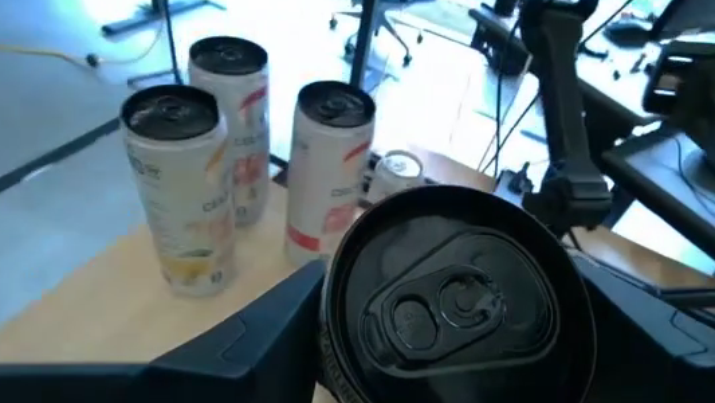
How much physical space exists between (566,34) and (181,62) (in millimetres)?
2237

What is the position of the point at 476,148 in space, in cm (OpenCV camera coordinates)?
(65.3, -28.9, 232.9)

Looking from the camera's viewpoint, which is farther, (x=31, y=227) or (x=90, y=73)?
(x=90, y=73)

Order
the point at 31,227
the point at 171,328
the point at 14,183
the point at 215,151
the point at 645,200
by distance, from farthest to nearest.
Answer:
the point at 14,183, the point at 31,227, the point at 645,200, the point at 171,328, the point at 215,151

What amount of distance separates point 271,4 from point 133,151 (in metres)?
3.22

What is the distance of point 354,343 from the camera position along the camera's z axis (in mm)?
86

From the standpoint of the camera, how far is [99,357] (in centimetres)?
30.5

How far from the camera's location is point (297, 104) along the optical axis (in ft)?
0.95

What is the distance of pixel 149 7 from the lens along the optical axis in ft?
8.94

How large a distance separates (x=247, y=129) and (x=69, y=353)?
0.635ft

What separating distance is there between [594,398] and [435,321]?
0.03 metres

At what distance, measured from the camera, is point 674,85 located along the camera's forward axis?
29.5cm

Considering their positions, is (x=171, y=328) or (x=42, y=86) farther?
(x=42, y=86)

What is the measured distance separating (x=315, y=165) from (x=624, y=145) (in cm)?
72.6

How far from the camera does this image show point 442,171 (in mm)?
731

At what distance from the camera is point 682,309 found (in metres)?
0.53

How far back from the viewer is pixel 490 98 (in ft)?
8.97

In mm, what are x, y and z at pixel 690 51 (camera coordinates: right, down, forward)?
(230, -104, 281)

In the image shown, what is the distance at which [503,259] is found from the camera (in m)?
0.10

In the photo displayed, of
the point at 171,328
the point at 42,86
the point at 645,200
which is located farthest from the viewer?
the point at 42,86

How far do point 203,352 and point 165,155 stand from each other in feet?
0.67

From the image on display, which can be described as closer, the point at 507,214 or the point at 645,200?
the point at 507,214

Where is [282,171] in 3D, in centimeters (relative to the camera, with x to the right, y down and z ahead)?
(-7.4, -3.0, 44.0)
